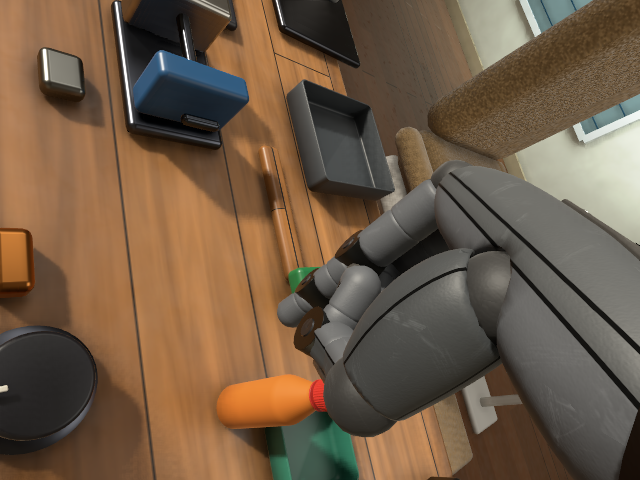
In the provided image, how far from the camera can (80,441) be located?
1.122ft

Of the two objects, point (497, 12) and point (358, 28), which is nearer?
point (358, 28)

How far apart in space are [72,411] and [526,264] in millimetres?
347

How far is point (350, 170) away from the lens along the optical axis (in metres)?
0.742

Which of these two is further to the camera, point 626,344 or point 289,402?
point 289,402

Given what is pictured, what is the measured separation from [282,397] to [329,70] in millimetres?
655

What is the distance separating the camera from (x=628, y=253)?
6.9 cm

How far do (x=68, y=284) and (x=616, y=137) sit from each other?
15.022ft

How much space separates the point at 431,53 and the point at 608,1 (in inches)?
126.30

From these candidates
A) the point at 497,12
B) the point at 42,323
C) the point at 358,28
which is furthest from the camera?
the point at 497,12

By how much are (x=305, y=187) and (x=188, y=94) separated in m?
0.243

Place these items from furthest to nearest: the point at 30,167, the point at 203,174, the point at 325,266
the point at 203,174 > the point at 30,167 > the point at 325,266

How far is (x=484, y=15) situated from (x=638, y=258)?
551.9 cm

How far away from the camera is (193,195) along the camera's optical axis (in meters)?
0.499

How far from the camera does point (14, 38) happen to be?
416mm

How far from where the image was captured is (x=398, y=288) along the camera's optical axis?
0.085 meters

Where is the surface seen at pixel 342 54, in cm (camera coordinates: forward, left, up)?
(83.8, -4.5, 37.4)

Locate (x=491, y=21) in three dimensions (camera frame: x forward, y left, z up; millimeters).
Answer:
(4591, -1892, 2410)

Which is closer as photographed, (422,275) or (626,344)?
(626,344)

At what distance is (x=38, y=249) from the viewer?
0.368 metres

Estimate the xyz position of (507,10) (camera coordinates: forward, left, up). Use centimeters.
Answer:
(447.2, -201.5, 246.6)

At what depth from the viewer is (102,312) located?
387 mm

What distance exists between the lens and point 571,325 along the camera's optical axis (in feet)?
0.198
